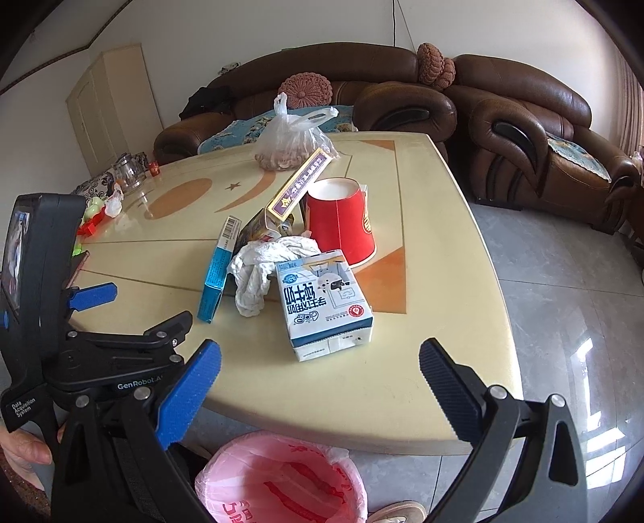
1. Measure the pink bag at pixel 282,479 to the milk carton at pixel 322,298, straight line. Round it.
Approximately 55 centimetres.
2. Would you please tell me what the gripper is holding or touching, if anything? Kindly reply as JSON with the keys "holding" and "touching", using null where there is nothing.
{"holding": null, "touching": null}
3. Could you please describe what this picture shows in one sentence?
An open black gripper with blue parts is in front of a cream-coloured table holding boxes, a crumpled white cloth, a red paper cup and a plastic bag, with brown leather sofas behind it in a room with a shiny grey tiled floor.
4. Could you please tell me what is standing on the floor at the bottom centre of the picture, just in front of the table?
It is a bin lined with a pink plastic bag.
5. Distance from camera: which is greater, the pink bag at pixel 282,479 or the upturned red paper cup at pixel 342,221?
The pink bag.
